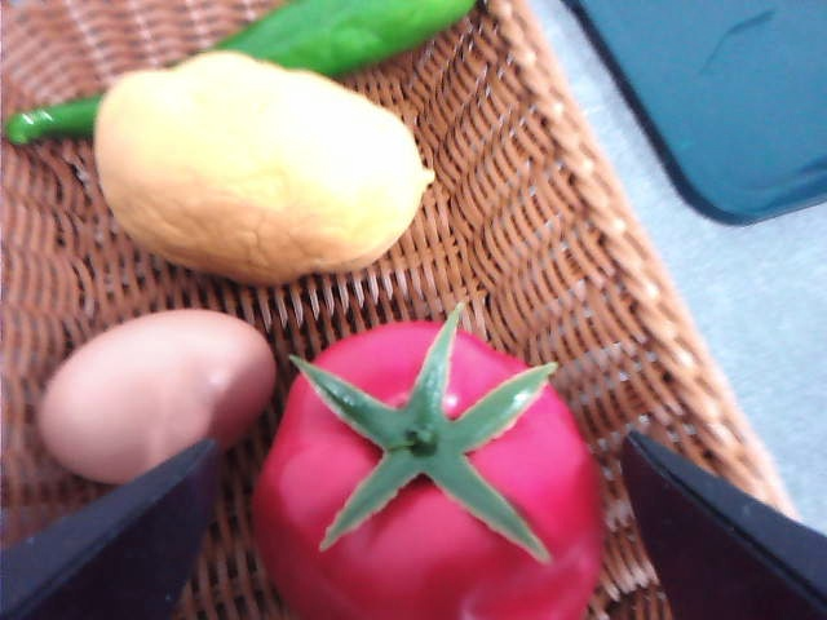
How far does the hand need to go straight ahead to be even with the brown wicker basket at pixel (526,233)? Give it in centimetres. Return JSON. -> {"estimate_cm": 8.3}
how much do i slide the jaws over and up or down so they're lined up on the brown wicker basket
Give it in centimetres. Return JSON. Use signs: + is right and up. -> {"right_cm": 3.3, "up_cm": 2.8}
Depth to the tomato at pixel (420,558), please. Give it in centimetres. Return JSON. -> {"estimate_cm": 11.0}
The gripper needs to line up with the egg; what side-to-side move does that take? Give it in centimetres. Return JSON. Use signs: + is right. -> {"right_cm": -6.6}
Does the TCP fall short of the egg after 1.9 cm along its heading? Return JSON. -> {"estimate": true}
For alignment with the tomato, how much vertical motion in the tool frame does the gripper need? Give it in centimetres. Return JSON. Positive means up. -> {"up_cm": -1.1}
